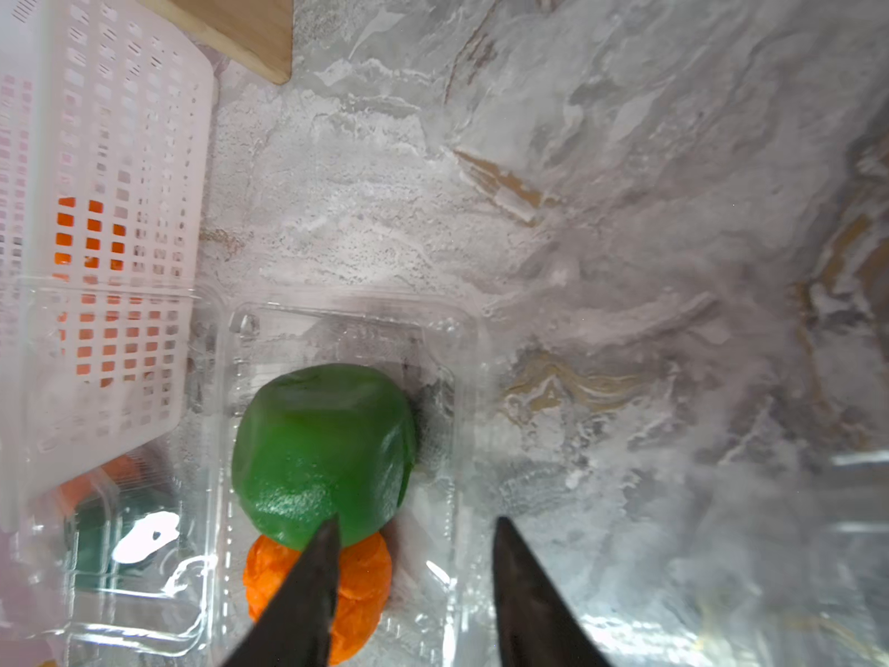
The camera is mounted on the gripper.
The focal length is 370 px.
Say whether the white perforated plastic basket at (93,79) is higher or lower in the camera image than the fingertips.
The white perforated plastic basket at (93,79) is higher in the camera image.
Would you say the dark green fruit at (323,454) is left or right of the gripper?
Confirmed: left.
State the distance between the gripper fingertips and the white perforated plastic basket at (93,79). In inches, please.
11.0 inches from the fingertips.
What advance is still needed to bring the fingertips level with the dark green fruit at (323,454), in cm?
Something like 3.4 centimetres.
